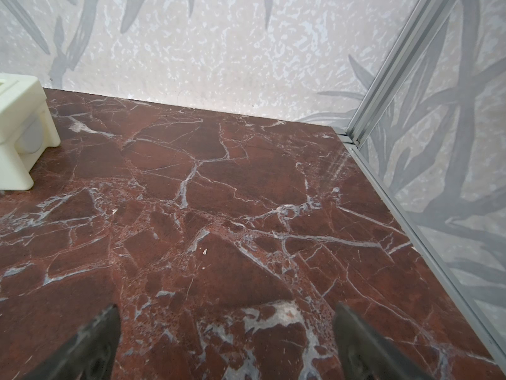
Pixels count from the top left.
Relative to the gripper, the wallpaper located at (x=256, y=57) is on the right.
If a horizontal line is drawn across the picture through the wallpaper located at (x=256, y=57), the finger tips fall below it.
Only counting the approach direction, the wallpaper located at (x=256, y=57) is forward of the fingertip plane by 15 inches.
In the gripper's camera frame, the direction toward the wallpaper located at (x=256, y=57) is up.
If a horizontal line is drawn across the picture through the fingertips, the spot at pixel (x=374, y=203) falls above it.
